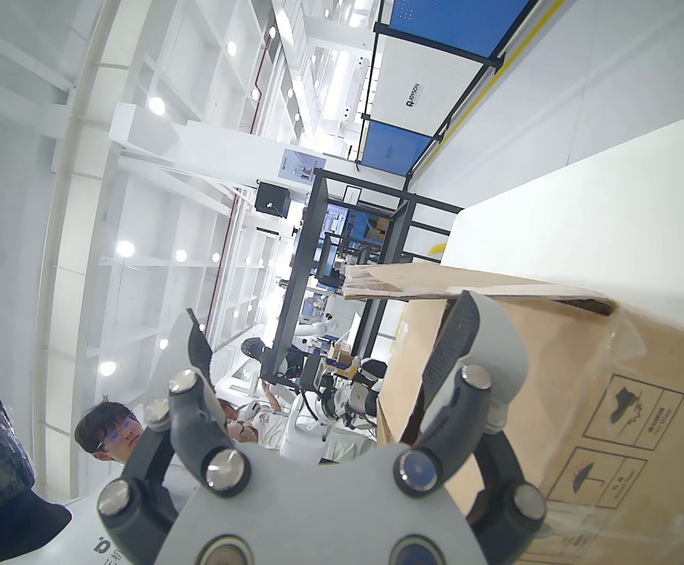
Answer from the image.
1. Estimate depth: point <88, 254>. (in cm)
313
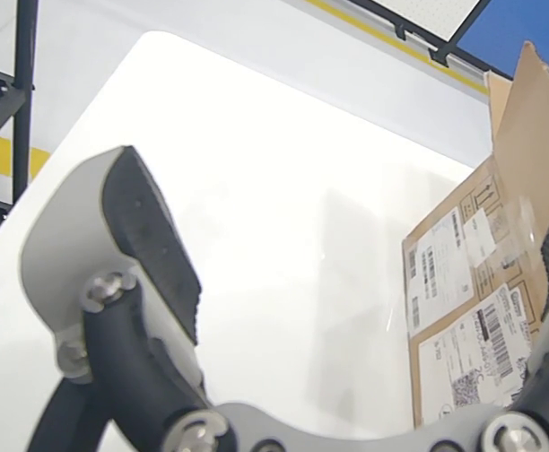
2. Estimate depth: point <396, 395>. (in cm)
39
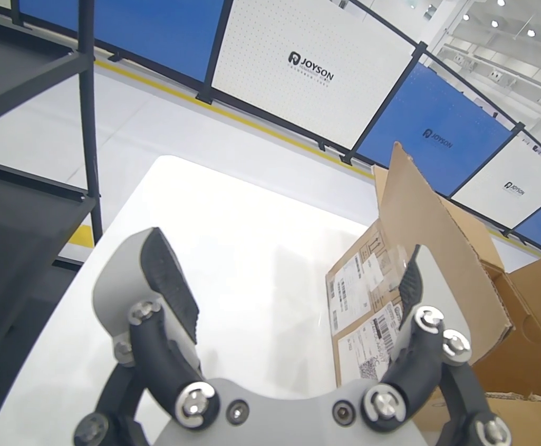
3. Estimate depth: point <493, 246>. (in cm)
45
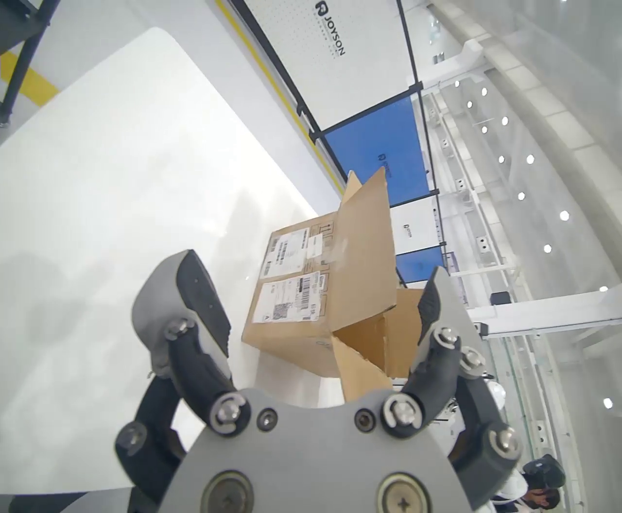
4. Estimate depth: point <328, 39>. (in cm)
180
